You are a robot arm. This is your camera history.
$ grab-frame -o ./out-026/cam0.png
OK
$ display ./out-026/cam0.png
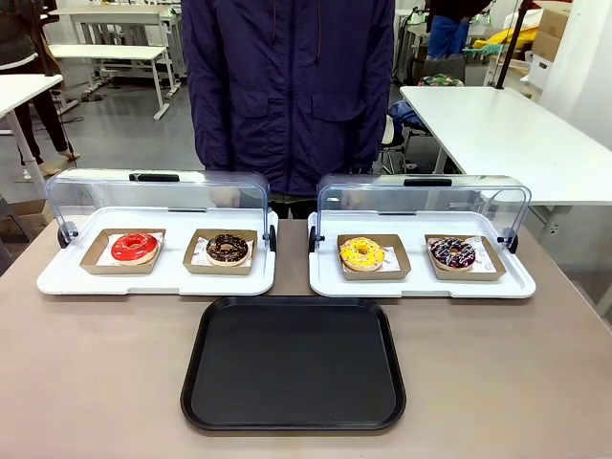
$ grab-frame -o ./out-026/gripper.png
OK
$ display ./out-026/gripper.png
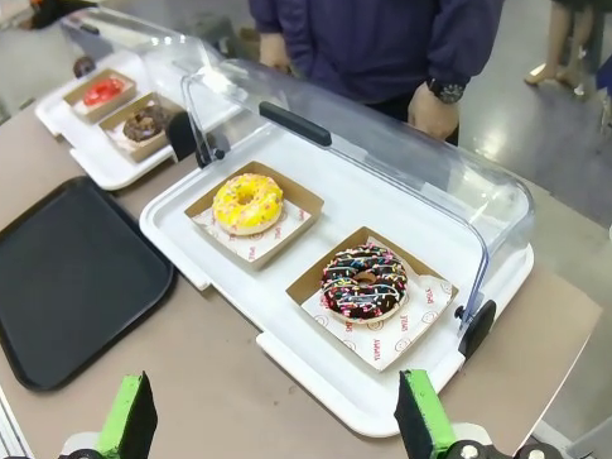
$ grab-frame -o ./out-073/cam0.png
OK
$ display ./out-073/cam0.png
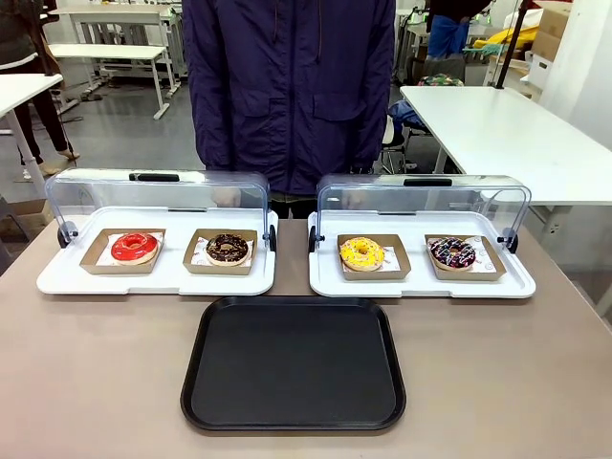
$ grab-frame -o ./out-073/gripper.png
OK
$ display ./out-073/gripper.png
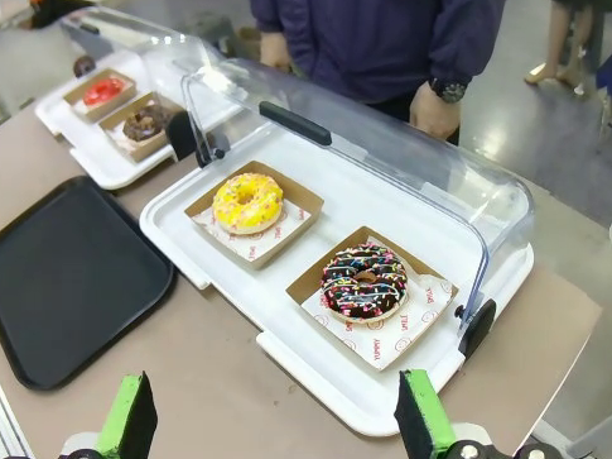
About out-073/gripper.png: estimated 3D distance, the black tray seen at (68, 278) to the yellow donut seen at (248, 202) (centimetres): 28.1
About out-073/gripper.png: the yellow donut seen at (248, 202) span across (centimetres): 9.5
